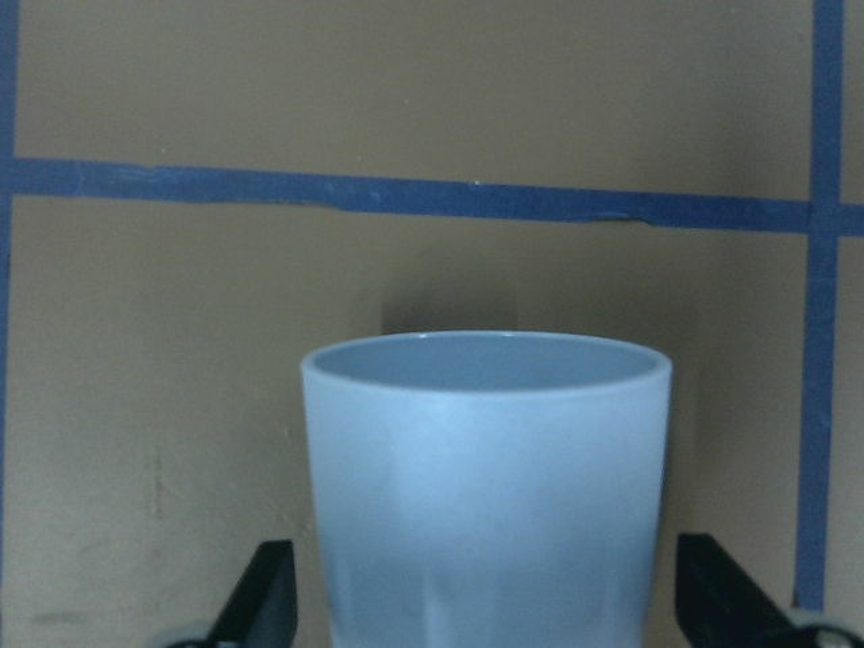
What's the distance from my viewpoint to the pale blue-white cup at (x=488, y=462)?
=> Around 4.1 inches.
